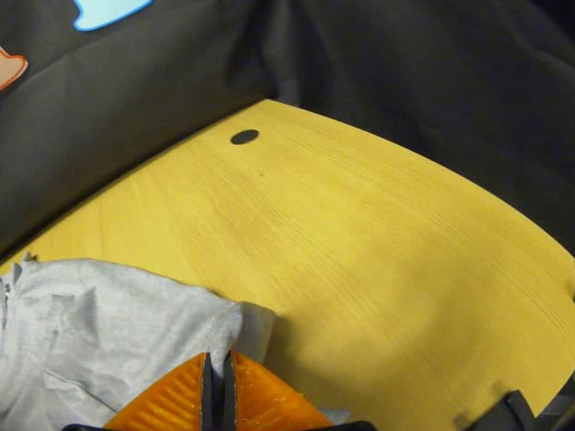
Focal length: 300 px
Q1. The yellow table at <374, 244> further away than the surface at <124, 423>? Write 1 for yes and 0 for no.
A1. 1

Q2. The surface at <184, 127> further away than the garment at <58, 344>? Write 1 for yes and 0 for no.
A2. 1

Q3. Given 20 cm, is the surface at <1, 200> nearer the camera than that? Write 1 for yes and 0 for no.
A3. 0

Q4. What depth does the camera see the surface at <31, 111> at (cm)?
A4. 36.9 cm or so.

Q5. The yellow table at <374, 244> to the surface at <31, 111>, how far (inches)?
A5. Roughly 25.3 in in a straight line.

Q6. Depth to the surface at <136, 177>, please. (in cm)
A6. Looks like 54.5 cm.

